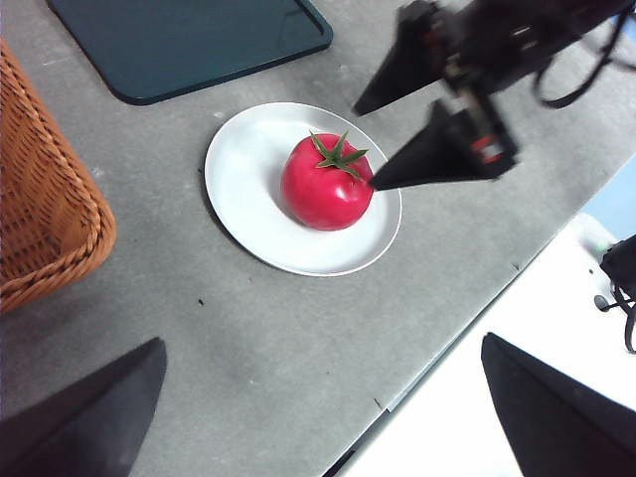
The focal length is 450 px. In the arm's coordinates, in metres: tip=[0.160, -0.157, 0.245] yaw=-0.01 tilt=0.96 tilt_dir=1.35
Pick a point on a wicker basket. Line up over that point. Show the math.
Wicker basket: at (45, 219)
Going straight down, the gripper lands at: (232, 459)
Gap right in the image ≈ -0.150 m
Gap up in the image ≈ 0.145 m
Image right, in the arm's axes = (cos(yaw), sin(yaw)) = (cos(-0.01), sin(-0.01)) = (1.000, -0.010)
Image up, in the arm's axes = (-sin(yaw), cos(yaw)) = (0.010, 1.000)
Move = gap right × image right + gap up × image up = -0.150 × (1.000, -0.010) + 0.145 × (0.010, 1.000) = (-0.149, 0.146) m
Goal = tip + move = (0.160, -0.157) + (-0.149, 0.146) = (0.011, -0.011) m
Length of the move = √((-0.149)² + 0.146²) = 0.209 m
Already lined up (within 0.02 m)? 0.209 ≥ 0.02, so no
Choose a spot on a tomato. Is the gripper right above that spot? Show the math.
Tomato: at (328, 185)
Going straight down, the gripper lands at: (232, 459)
Gap right in the image ≈ 0.049 m
Gap up in the image ≈ 0.197 m
Image right, in the arm's axes = (cos(yaw), sin(yaw)) = (cos(-0.01), sin(-0.01)) = (1.000, -0.010)
Image up, in the arm's axes = (-sin(yaw), cos(yaw)) = (0.010, 1.000)
Move = gap right × image right + gap up × image up = 0.049 × (1.000, -0.010) + 0.197 × (0.010, 1.000) = (0.051, 0.197) m
Goal = tip + move = (0.160, -0.157) + (0.051, 0.197) = (0.211, 0.040) m
Length of the move = √(0.051² + 0.197²) = 0.203 m
Lined up (within 0.02 m)? 0.203 ≥ 0.02, so no
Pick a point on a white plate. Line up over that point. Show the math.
White plate: at (248, 168)
Going straight down, the gripper lands at: (232, 459)
Gap right in the image ≈ -0.013 m (measured in the arm's xy plane; from this camera angle, the point appears right of the landing spot)
Gap up in the image ≈ 0.239 m
Image right, in the arm's axes = (cos(yaw), sin(yaw)) = (cos(-0.01), sin(-0.01)) = (1.000, -0.010)
Image up, in the arm's axes = (-sin(yaw), cos(yaw)) = (0.010, 1.000)
Move = gap right × image right + gap up × image up = -0.013 × (1.000, -0.010) + 0.239 × (0.010, 1.000) = (-0.011, 0.239) m
Goal = tip + move = (0.160, -0.157) + (-0.011, 0.239) = (0.149, 0.082) m
Length of the move = √((-0.011)² + 0.239²) = 0.239 m
Already lined up (within 0.02 m)? 0.239 ≥ 0.02, so no
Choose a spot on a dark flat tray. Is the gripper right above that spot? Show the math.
Dark flat tray: at (188, 39)
Going straight down, the gripper lands at: (232, 459)
Gap right in the image ≈ -0.089 m
Gap up in the image ≈ 0.380 m
Image right, in the arm's axes = (cos(yaw), sin(yaw)) = (cos(-0.01), sin(-0.01)) = (1.000, -0.010)
Image up, in the arm's axes = (-sin(yaw), cos(yaw)) = (0.010, 1.000)
Move = gap right × image right + gap up × image up = -0.089 × (1.000, -0.010) + 0.380 × (0.010, 1.000) = (-0.085, 0.381) m
Goal = tip + move = (0.160, -0.157) + (-0.085, 0.381) = (0.075, 0.224) m
Length of the move = √((-0.085)² + 0.381²) = 0.390 m
Lined up (within 0.02 m)? 0.390 ≥ 0.02, so no
